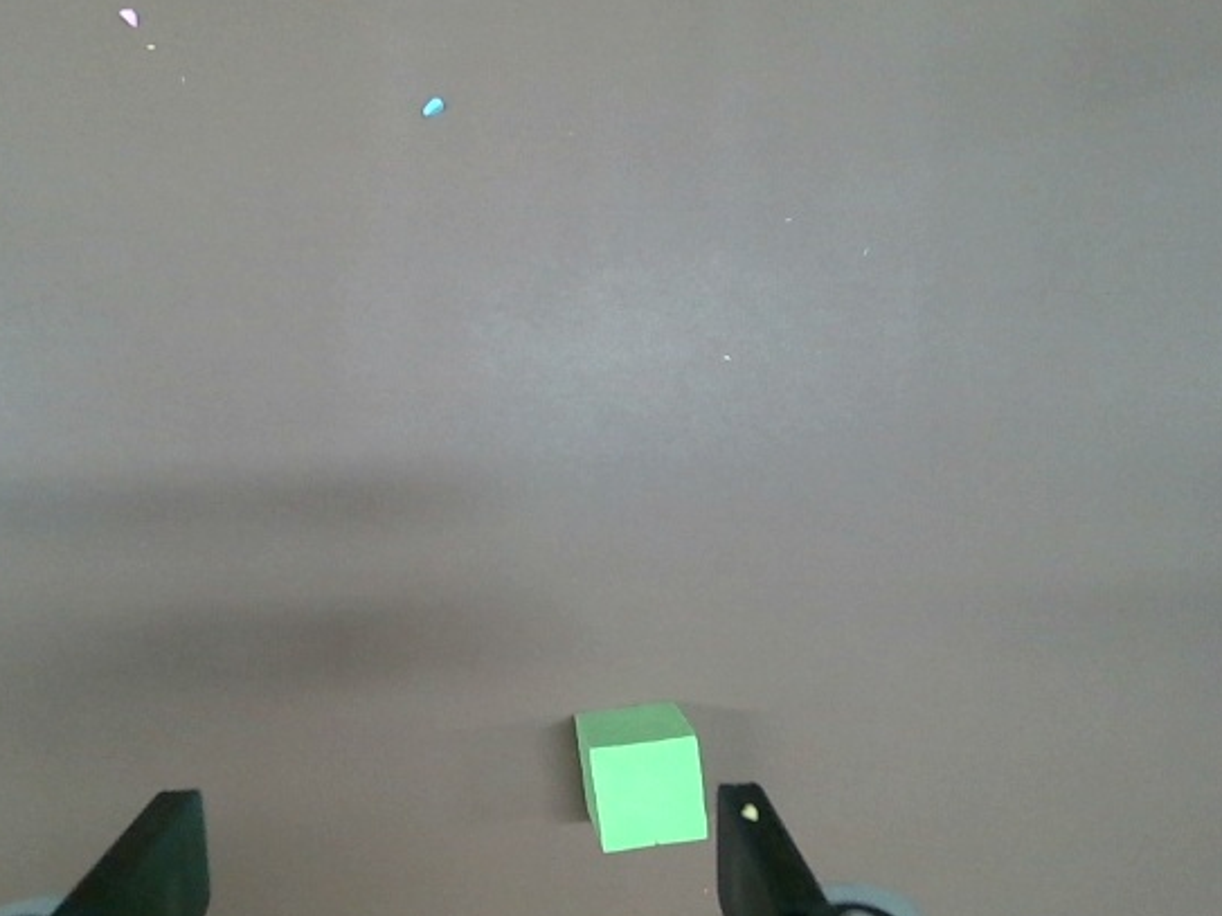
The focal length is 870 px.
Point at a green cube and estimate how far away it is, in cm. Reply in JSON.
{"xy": [638, 748], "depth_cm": 47.1}
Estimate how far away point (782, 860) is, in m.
0.121
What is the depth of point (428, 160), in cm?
49.4
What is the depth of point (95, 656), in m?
0.511
